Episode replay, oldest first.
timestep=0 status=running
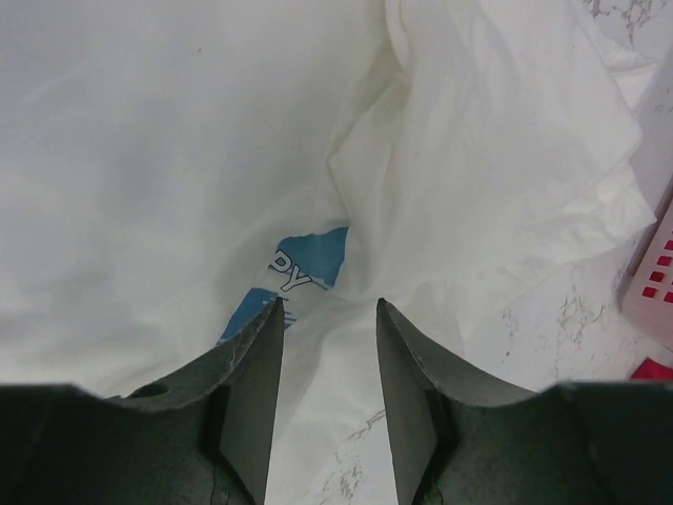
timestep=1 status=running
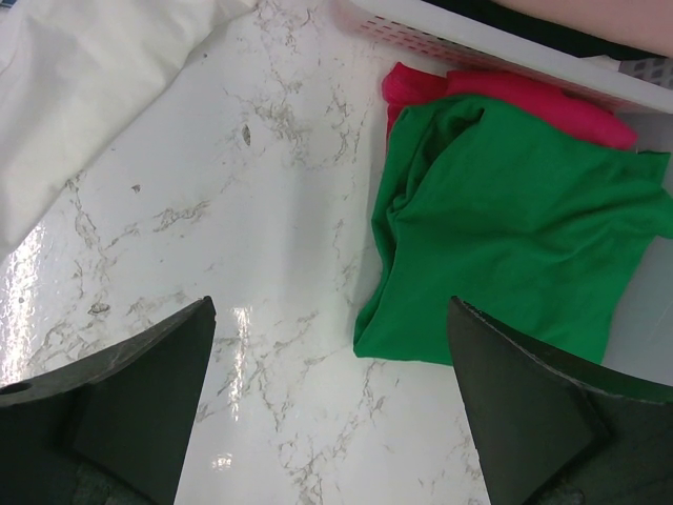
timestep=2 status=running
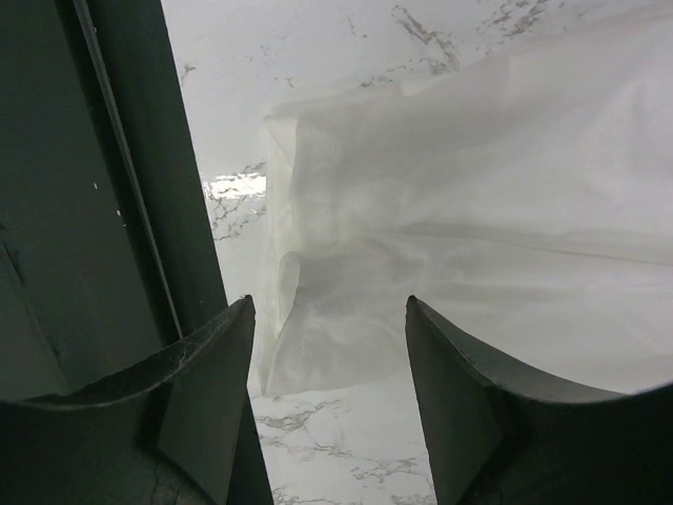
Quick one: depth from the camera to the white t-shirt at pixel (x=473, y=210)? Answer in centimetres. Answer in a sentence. The white t-shirt at pixel (x=473, y=210) is at a depth of 19.0 centimetres.
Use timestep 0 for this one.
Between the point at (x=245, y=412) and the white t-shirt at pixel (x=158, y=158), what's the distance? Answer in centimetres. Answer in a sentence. Between the point at (x=245, y=412) and the white t-shirt at pixel (x=158, y=158), the distance is 10.4 centimetres.
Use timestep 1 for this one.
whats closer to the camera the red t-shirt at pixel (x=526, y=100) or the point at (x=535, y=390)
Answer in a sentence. The red t-shirt at pixel (x=526, y=100) and the point at (x=535, y=390) differ in depth, and the closer of them is the point at (x=535, y=390).
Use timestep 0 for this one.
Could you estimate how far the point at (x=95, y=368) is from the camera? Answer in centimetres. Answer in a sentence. The point at (x=95, y=368) lies at roughly 15.4 centimetres from the camera.
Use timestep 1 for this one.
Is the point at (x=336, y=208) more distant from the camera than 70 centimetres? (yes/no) no
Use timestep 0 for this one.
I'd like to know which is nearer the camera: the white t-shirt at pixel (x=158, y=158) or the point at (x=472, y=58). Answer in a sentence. Between the white t-shirt at pixel (x=158, y=158) and the point at (x=472, y=58), the one closer to the camera is the white t-shirt at pixel (x=158, y=158).
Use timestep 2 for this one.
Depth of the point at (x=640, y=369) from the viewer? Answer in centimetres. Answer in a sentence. The camera sees the point at (x=640, y=369) at a depth of 22.6 centimetres.
